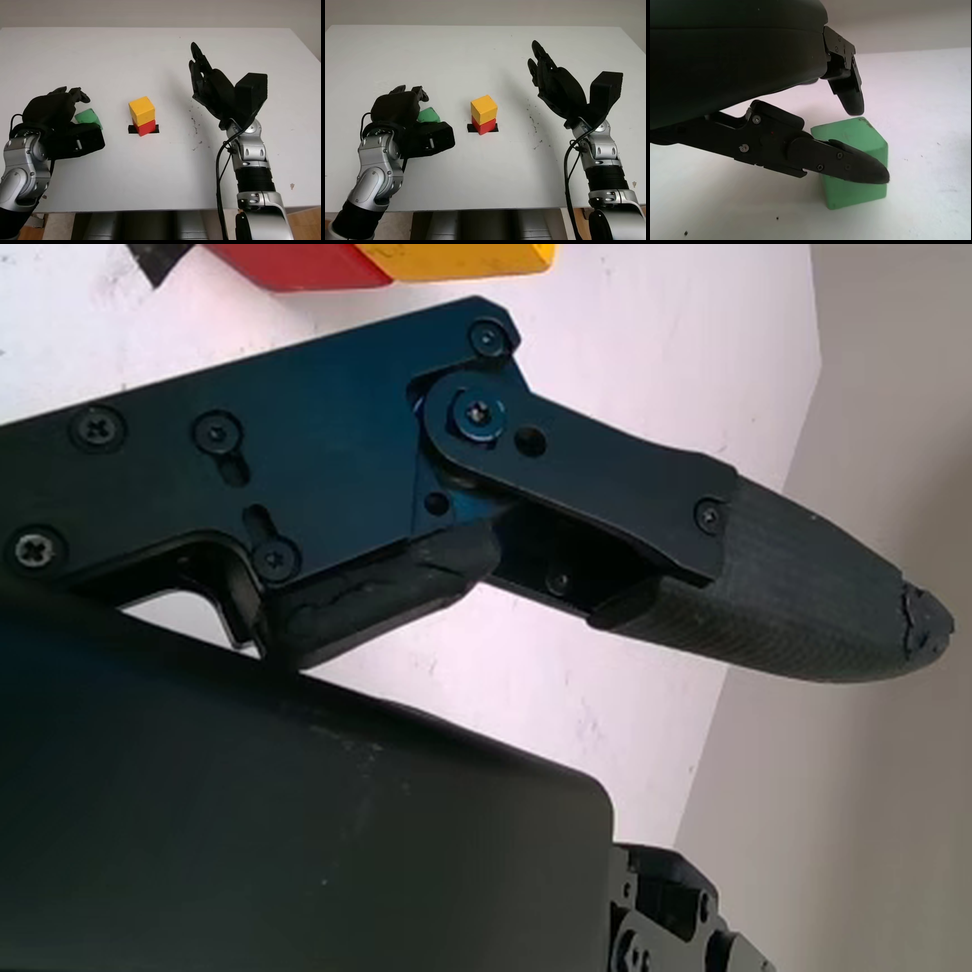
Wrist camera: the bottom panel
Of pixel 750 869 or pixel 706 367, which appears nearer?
pixel 706 367

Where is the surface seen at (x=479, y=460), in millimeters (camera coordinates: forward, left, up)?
(89, 1, 15)

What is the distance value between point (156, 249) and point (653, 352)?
37.4 centimetres

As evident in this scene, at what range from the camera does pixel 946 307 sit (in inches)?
47.37

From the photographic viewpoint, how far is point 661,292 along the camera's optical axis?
54.2 centimetres

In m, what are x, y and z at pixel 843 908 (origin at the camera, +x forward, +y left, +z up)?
(0.808, -0.330, -0.278)

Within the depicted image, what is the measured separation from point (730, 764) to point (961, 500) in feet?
1.458

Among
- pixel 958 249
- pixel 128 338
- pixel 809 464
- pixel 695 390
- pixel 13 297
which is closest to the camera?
pixel 13 297

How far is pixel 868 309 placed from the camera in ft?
4.077

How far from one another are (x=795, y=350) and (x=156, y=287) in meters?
0.808

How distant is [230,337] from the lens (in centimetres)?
25.2

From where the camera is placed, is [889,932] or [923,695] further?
[923,695]

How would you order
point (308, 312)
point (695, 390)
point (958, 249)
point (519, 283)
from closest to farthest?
point (308, 312), point (519, 283), point (695, 390), point (958, 249)

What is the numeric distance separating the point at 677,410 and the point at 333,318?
0.356m

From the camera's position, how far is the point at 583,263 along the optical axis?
0.441 metres

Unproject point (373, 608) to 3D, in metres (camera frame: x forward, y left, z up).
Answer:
(0.088, 0.011, 0.000)

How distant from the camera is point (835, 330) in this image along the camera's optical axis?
1232mm

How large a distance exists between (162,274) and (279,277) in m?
0.032

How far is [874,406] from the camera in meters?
1.129

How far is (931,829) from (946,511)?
0.395 metres

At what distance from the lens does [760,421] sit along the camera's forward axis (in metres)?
0.795

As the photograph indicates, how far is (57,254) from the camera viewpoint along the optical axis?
0.205 m

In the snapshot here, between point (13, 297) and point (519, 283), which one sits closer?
point (13, 297)
